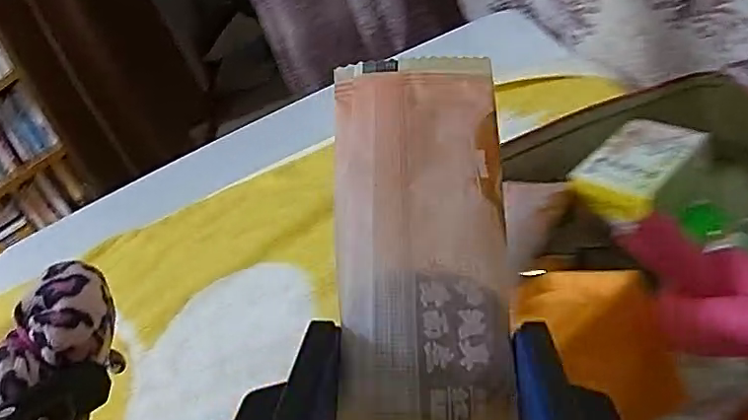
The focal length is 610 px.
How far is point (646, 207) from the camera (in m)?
0.238
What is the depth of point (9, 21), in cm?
130.2
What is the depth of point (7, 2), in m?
1.304
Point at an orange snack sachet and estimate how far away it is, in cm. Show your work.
Pixel: (423, 282)
Endpoints: (338, 293), (514, 282)
Apparent size = √((514 − 338)² + (293 − 282)²) = 176 px
Actual size ≈ 3.5 cm
Distance from the camera = focal length × actual size / apparent size = 610 × 3.5 / 176 = 12.1 cm
